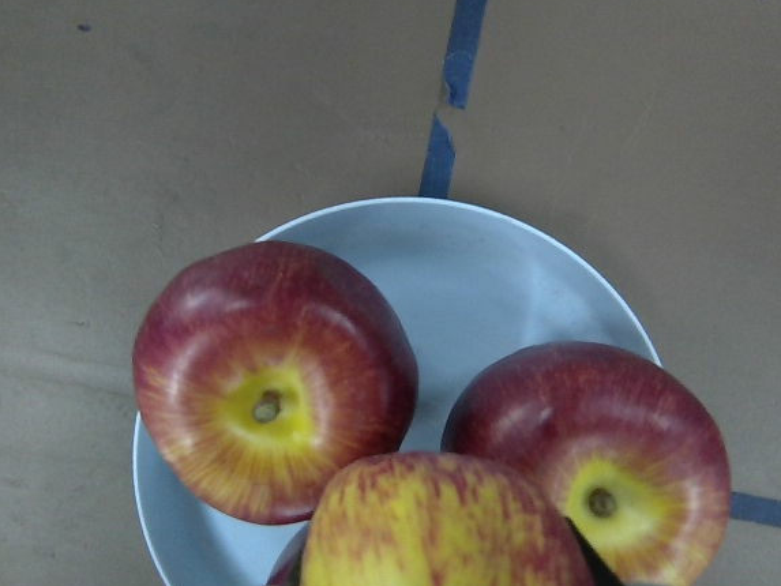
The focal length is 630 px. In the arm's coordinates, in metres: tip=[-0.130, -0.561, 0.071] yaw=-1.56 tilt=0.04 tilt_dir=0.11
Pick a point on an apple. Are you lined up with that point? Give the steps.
Apple: at (277, 372)
Spot straight below the gripper: (428, 465)
Gap right in the picture ≈ -0.040 m
Gap up in the picture ≈ 0.046 m
Picture right, in the arm's axes = (cos(yaw), sin(yaw)) = (cos(-1.56), sin(-1.56)) = (0.011, -1.000)
Picture up, in the arm's axes = (-sin(yaw), cos(yaw)) = (1.000, 0.011)
Move = gap right · picture right + gap up · picture up = -0.040 · (0.011, -1.000) + 0.046 · (1.000, 0.011) = (0.046, 0.041) m
New position = tip + move = (-0.130, -0.561) + (0.046, 0.041) = (-0.084, -0.520) m
Length of the move = √(0.046² + 0.041²) = 0.062 m
Lined up (within 0.02 m)? 0.062 ≥ 0.02, so no
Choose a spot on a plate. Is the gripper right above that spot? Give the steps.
Plate: at (480, 286)
Spot straight below the gripper: (428, 465)
Gap right in the picture ≈ 0.019 m
Gap up in the picture ≈ 0.066 m
Picture right, in the arm's axes = (cos(yaw), sin(yaw)) = (cos(-1.56), sin(-1.56)) = (0.011, -1.000)
Picture up, in the arm's axes = (-sin(yaw), cos(yaw)) = (1.000, 0.011)
Move = gap right · picture right + gap up · picture up = 0.019 · (0.011, -1.000) + 0.066 · (1.000, 0.011) = (0.066, -0.018) m
New position = tip + move = (-0.130, -0.561) + (0.066, -0.018) = (-0.064, -0.579) m
Length of the move = √(0.066² + (-0.018)²) = 0.068 m
Lined up (within 0.02 m)? 0.068 ≥ 0.02, so no
